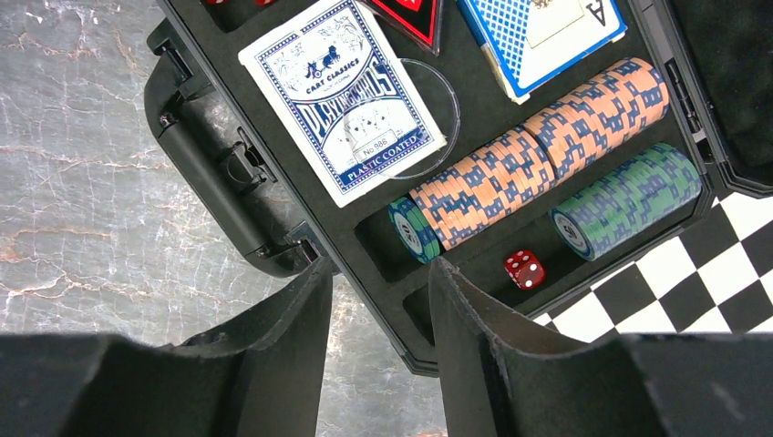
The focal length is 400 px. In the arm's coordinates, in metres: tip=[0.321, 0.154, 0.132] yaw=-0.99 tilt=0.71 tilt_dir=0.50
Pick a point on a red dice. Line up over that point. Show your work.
Red dice: at (524, 269)
Going straight down, the gripper lands at: (371, 222)
Error right in the image: about 0.092 m
Error up in the image: about -0.028 m
Image right, in the arm's axes = (cos(yaw), sin(yaw)) = (cos(-0.99), sin(-0.99)) = (0.549, -0.836)
Image up, in the arm's axes = (-sin(yaw), cos(yaw)) = (0.836, 0.549)
Move = error right * image right + error up * image up = 0.092 * (0.549, -0.836) + (-0.028) * (0.836, 0.549) = (0.027, -0.092) m
New position = tip + move = (0.321, 0.154) + (0.027, -0.092) = (0.348, 0.062) m
Distance to move = sqrt(0.027^2 + (-0.092)^2) = 0.096 m
Already lined up (within 0.02 m)? 0.096 >= 0.02, so no
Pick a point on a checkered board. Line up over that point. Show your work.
Checkered board: at (696, 289)
Going straight down, the gripper lands at: (371, 222)
Error right in the image: about 0.250 m
Error up in the image: about -0.062 m
Image right, in the arm's axes = (cos(yaw), sin(yaw)) = (cos(-0.99), sin(-0.99)) = (0.549, -0.836)
Image up, in the arm's axes = (-sin(yaw), cos(yaw)) = (0.836, 0.549)
Move = error right * image right + error up * image up = 0.250 * (0.549, -0.836) + (-0.062) * (0.836, 0.549) = (0.085, -0.243) m
New position = tip + move = (0.321, 0.154) + (0.085, -0.243) = (0.406, -0.089) m
Distance to move = sqrt(0.085^2 + (-0.243)^2) = 0.257 m
Already lined up (within 0.02 m)? 0.257 >= 0.02, so no
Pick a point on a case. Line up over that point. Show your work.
Case: at (715, 127)
Going straight down, the gripper lands at: (371, 222)
Error right in the image: about 0.191 m
Error up in the image: about 0.055 m
Image right, in the arm's axes = (cos(yaw), sin(yaw)) = (cos(-0.99), sin(-0.99)) = (0.549, -0.836)
Image up, in the arm's axes = (-sin(yaw), cos(yaw)) = (0.836, 0.549)
Move = error right * image right + error up * image up = 0.191 * (0.549, -0.836) + 0.055 * (0.836, 0.549) = (0.151, -0.129) m
New position = tip + move = (0.321, 0.154) + (0.151, -0.129) = (0.472, 0.025) m
Distance to move = sqrt(0.151^2 + (-0.129)^2) = 0.199 m
Already lined up (within 0.02 m)? 0.199 >= 0.02, so no
